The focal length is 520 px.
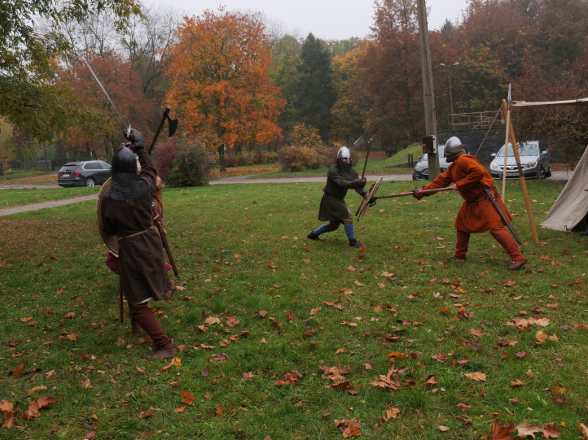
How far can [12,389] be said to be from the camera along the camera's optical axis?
4.60 metres

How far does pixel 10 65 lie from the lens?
9.84 m

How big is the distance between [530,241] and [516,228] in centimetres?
112

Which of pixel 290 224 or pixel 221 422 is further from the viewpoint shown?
pixel 290 224

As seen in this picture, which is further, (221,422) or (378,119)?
(378,119)

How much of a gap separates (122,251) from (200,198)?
45.0 ft

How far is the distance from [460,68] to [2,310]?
4227cm

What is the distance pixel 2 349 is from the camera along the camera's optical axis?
17.9ft

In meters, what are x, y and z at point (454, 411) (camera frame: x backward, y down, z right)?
(-3.88, 1.41, 1.19)

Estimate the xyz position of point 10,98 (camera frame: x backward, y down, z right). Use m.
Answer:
(-9.67, -2.27, -5.28)

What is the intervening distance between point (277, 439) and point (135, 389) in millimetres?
1483

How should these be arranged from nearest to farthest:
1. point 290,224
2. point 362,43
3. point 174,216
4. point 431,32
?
point 290,224
point 174,216
point 431,32
point 362,43

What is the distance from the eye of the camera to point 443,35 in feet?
146

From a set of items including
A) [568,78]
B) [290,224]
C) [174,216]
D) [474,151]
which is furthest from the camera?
[474,151]

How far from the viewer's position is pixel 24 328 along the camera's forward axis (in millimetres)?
6054

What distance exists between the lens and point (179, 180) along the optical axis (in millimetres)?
24920

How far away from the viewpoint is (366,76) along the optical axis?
39.8 m

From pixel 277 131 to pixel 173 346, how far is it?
33.0 meters

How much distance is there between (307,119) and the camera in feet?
170

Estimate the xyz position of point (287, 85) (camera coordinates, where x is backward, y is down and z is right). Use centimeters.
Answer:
(-5768, -1512, -77)

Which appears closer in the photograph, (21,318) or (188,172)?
(21,318)

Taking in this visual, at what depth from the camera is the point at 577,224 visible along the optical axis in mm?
10015

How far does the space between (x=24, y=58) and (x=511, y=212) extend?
11.1 m
